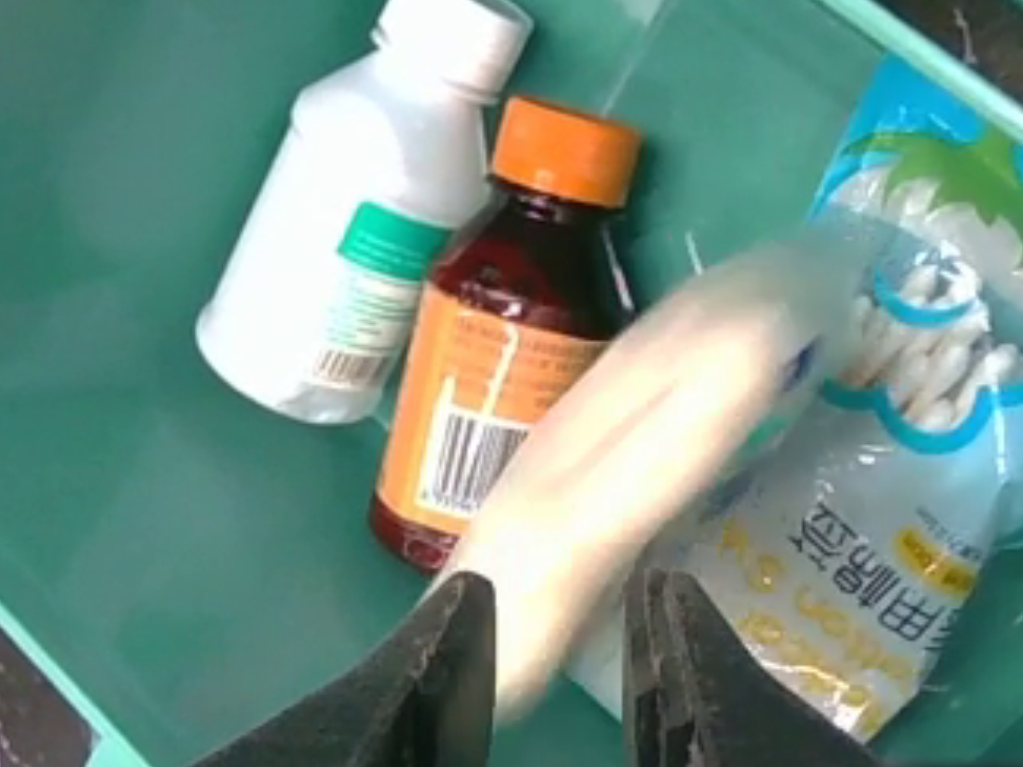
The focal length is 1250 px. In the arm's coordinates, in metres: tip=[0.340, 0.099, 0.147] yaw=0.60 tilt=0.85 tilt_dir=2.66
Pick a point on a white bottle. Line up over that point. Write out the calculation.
White bottle: pixel (380, 172)
Going straight down, the gripper lands at: (802, 477)
Error right in the picture ≈ -0.091 m
Error up in the picture ≈ 0.057 m
Picture right, in the arm's axes = (cos(yaw), sin(yaw)) = (cos(0.60), sin(0.60)) = (0.825, 0.565)
Picture up, in the arm's axes = (-sin(yaw), cos(yaw)) = (-0.565, 0.825)
Move = error right × picture right + error up × picture up = -0.091 × (0.825, 0.565) + 0.057 × (-0.565, 0.825) = (-0.107, -0.004) m
Goal = tip + move = (0.340, 0.099) + (-0.107, -0.004) = (0.233, 0.095) m
Distance to move = √((-0.107)² + (-0.004)²) = 0.107 m
Lined up already (within 0.02 m)? 0.107 ≥ 0.02, so no
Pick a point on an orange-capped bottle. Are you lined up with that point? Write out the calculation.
Orange-capped bottle: pixel (519, 314)
Going straight down, the gripper lands at: (802, 477)
Error right in the picture ≈ -0.058 m
Error up in the picture ≈ 0.029 m
Picture right, in the arm's axes = (cos(yaw), sin(yaw)) = (cos(0.60), sin(0.60)) = (0.825, 0.565)
Picture up, in the arm's axes = (-sin(yaw), cos(yaw)) = (-0.565, 0.825)
Move = error right × picture right + error up × picture up = -0.058 × (0.825, 0.565) + 0.029 × (-0.565, 0.825) = (-0.064, -0.009) m
Goal = tip + move = (0.340, 0.099) + (-0.064, -0.009) = (0.276, 0.090) m
Distance to move = √((-0.064)² + (-0.009)²) = 0.065 m
Lined up (within 0.02 m)? 0.065 ≥ 0.02, so no
